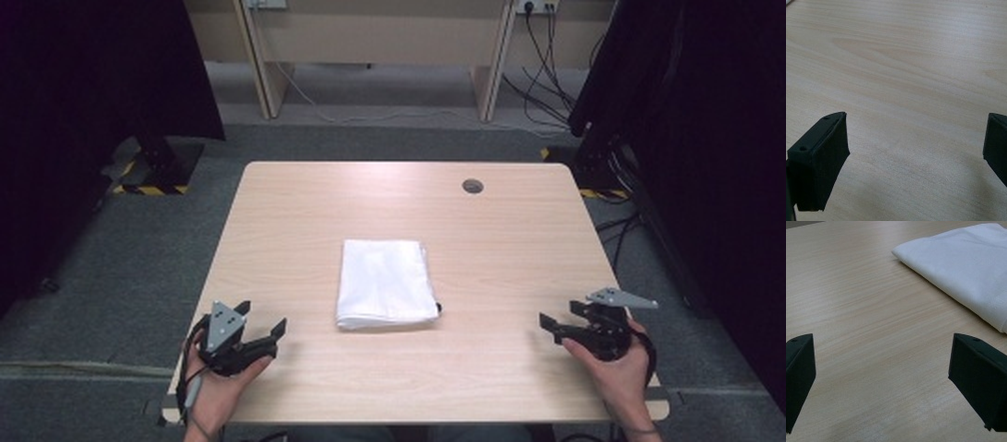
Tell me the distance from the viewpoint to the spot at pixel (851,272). 10.3 inches
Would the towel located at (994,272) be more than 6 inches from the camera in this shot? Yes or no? yes
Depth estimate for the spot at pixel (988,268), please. 8.3 inches
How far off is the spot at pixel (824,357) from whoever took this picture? 6.2 inches
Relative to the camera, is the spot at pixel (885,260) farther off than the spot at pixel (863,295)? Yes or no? yes
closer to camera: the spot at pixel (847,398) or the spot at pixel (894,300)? the spot at pixel (847,398)
